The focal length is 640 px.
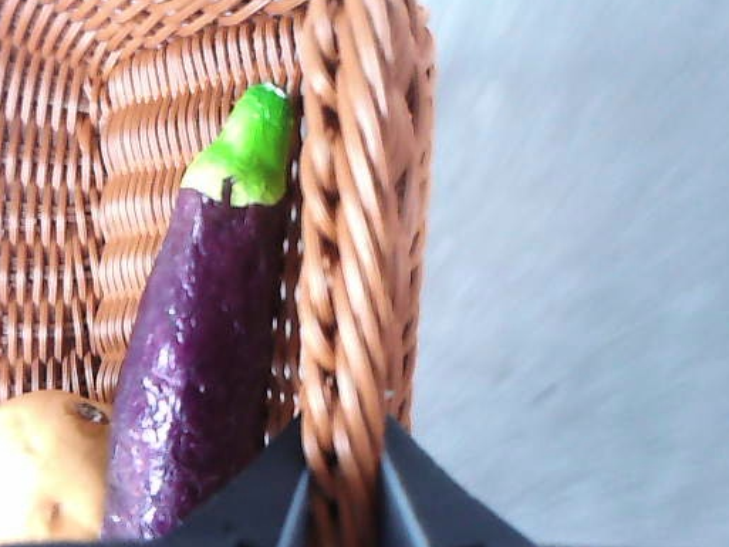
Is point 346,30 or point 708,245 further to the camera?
point 708,245

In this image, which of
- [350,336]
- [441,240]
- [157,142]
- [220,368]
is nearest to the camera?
[350,336]

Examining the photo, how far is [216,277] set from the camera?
6.35 inches

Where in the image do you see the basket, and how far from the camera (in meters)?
(348, 245), 0.105 meters

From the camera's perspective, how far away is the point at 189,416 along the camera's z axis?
0.155 m

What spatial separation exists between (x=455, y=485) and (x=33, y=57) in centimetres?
21.4

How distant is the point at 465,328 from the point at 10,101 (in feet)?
0.803

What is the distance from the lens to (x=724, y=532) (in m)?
0.289

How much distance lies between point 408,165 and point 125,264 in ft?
0.468

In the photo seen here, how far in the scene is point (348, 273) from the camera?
0.343ft

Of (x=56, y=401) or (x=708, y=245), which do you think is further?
(x=708, y=245)

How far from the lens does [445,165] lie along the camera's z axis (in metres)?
0.393

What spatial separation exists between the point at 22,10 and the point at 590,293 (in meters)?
0.282

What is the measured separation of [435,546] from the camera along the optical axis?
0.078 meters

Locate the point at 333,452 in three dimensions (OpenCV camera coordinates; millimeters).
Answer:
(-5, 29, 104)

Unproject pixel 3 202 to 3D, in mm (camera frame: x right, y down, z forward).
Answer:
(-126, -25, 223)

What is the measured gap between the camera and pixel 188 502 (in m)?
0.153

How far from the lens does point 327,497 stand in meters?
0.102
